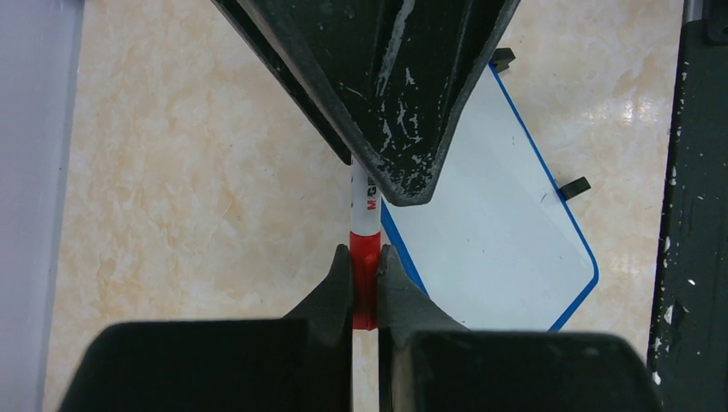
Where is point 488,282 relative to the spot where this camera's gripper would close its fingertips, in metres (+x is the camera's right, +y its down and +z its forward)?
(0.077, 0.031, 0.093)

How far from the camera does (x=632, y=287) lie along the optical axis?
1.148 feet

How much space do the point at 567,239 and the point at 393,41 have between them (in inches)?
12.05

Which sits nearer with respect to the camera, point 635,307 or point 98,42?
point 635,307

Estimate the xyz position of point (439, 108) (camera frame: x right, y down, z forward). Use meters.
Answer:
(0.017, -0.023, 0.088)

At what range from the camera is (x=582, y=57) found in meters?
0.364

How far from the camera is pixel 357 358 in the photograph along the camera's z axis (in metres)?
0.405

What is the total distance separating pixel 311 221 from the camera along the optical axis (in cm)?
42.0

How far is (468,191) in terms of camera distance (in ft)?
0.866

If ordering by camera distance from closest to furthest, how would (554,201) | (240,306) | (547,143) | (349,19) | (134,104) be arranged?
1. (349,19)
2. (554,201)
3. (547,143)
4. (240,306)
5. (134,104)

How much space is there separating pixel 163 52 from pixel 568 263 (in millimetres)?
518

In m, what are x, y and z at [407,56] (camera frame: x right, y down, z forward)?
(0.008, -0.031, 0.078)

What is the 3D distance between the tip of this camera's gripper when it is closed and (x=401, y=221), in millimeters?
72

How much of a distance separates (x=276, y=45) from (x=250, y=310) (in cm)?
41.5

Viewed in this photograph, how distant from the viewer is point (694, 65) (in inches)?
13.46

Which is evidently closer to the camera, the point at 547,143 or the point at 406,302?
the point at 406,302

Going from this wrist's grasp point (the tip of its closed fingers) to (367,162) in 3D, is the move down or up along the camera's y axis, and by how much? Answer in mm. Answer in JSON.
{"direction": "up", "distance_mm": 30}

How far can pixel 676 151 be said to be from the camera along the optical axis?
0.344 meters

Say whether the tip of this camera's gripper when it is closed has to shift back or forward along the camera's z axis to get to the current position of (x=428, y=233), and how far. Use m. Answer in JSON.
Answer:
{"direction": "forward", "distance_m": 0.077}

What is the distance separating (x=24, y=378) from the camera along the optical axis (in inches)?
19.36

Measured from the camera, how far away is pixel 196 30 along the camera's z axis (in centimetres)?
45.8

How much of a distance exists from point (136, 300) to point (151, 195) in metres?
0.136

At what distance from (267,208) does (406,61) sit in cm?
37.7

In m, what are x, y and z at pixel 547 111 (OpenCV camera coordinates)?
(0.178, -0.095, 0.370)

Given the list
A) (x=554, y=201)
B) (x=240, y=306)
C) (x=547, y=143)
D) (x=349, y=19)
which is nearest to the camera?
(x=349, y=19)

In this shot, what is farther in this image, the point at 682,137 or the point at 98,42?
the point at 98,42
